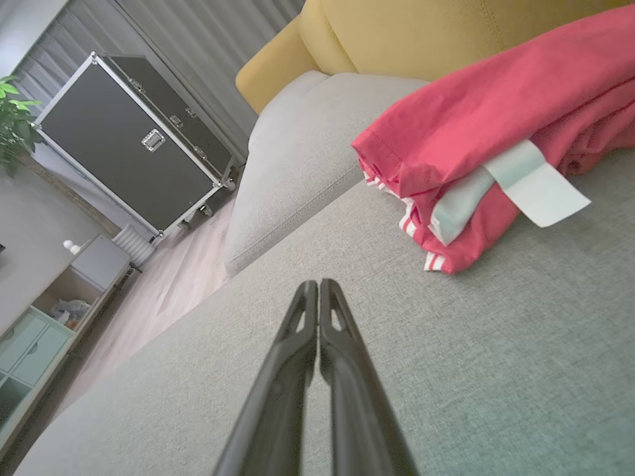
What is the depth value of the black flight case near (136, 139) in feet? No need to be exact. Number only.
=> 8
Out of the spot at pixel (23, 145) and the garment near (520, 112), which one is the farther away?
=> spot at pixel (23, 145)
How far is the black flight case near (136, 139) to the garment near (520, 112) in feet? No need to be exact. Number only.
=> 9
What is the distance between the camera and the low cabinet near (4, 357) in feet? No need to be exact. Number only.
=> 5
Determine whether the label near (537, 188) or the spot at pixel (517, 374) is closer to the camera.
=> spot at pixel (517, 374)
